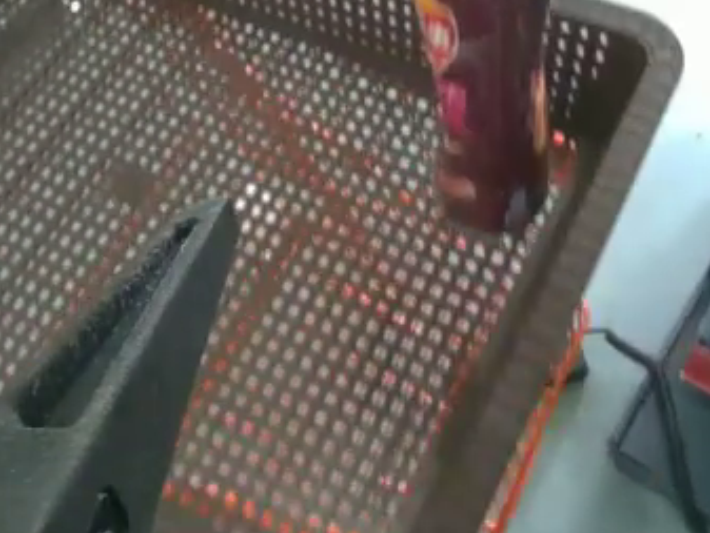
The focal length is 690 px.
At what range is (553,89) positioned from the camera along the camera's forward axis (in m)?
0.384

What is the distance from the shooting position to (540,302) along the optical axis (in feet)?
0.926

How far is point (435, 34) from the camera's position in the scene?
244mm

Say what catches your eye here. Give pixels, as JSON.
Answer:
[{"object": "perforated basket", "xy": [91, 110]}, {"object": "cylindrical can", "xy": [481, 57]}]

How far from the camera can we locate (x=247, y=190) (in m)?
0.426

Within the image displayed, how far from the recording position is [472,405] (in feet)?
1.137
